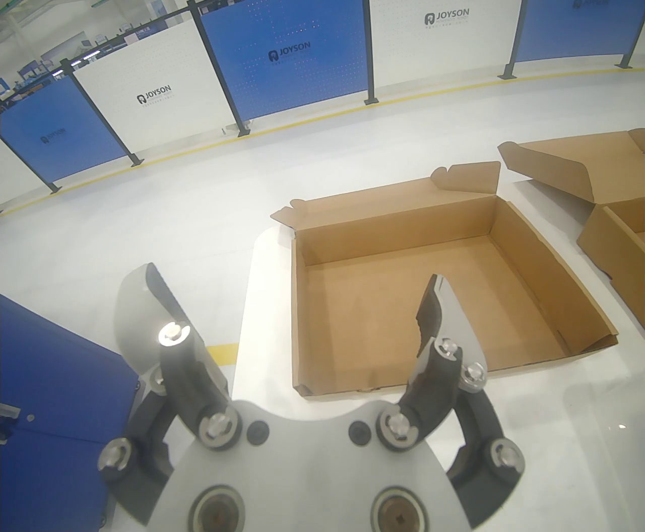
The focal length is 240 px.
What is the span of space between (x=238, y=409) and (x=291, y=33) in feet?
10.070

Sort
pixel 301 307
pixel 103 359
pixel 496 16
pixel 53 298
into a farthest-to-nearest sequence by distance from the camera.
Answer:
pixel 496 16
pixel 53 298
pixel 103 359
pixel 301 307

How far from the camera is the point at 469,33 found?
2146mm

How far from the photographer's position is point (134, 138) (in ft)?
9.395

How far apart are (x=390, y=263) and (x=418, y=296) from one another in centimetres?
7.0

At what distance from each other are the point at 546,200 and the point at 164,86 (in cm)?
338.2

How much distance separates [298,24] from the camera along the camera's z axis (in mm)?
2109

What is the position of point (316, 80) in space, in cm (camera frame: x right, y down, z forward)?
(3.5, -198.6, 252.5)

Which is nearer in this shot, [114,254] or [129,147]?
[114,254]

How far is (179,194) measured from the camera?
2.278 meters

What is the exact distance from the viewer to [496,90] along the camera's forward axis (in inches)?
91.06

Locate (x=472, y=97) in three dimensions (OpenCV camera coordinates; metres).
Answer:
(1.603, -1.686, 2.295)

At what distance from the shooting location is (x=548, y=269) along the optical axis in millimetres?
272

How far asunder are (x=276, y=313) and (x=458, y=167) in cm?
44.0

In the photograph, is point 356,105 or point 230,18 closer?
point 230,18

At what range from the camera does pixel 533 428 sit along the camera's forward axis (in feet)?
0.725

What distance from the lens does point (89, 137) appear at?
2.749m

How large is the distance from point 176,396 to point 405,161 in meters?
2.112

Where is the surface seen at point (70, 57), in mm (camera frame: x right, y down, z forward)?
(-2535, -2177, 2175)

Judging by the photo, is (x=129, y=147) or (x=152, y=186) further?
(x=129, y=147)

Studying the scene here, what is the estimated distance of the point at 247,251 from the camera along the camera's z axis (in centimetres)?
160.1

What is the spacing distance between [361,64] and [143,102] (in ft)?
7.903

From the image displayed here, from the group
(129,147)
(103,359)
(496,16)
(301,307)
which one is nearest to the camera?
(301,307)
